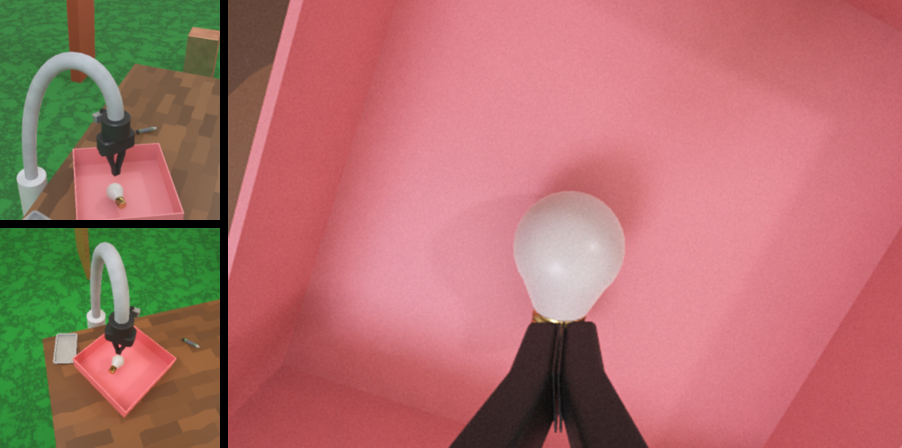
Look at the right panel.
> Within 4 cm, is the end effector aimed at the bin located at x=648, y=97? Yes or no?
No
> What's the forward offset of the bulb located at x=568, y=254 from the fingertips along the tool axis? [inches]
2.0 in more.
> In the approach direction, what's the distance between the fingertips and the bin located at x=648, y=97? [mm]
102 mm.
